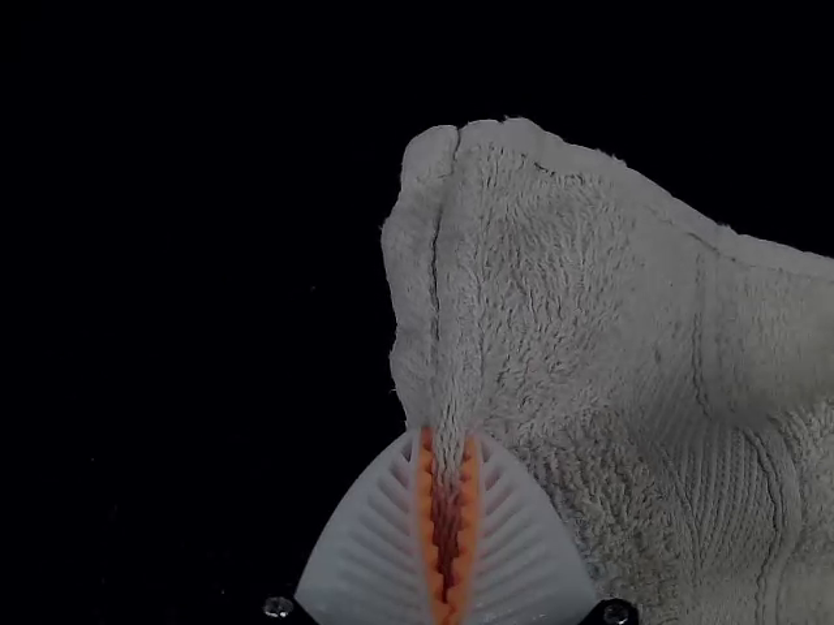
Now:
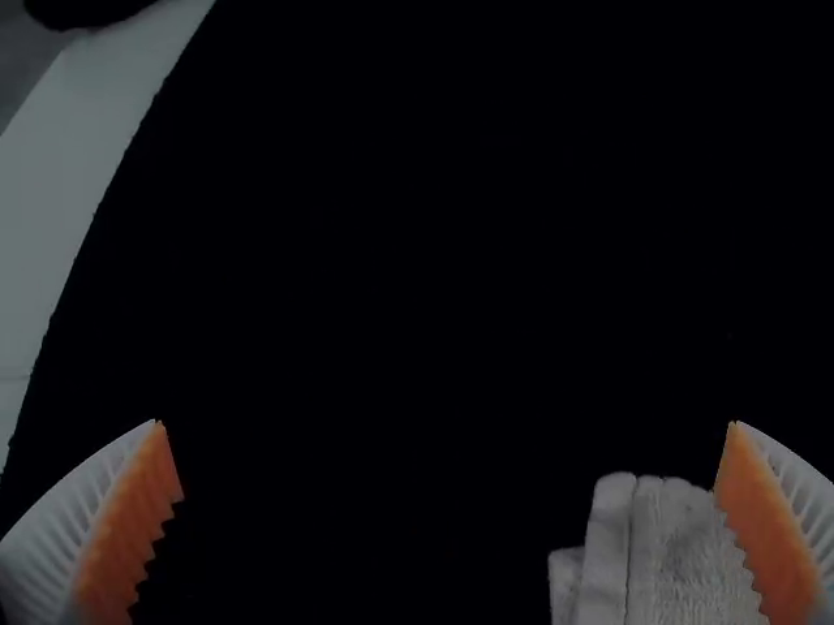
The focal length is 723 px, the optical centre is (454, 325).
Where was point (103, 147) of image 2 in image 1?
out of view
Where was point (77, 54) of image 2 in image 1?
out of view
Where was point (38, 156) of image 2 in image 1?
out of view
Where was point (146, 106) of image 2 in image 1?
out of view
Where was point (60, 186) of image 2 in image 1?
out of view
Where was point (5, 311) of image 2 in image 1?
out of view
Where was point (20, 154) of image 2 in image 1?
out of view
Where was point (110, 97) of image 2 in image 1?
out of view
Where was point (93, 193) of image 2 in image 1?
out of view
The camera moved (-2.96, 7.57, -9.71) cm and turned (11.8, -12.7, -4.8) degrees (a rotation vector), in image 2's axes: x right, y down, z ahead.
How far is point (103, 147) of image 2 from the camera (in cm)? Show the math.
Same point in image 1: out of view, so can't triangulate
Estimated depth: about 44.4 cm
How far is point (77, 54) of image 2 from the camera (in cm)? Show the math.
Same point in image 1: out of view, so can't triangulate
Estimated depth: about 57.8 cm
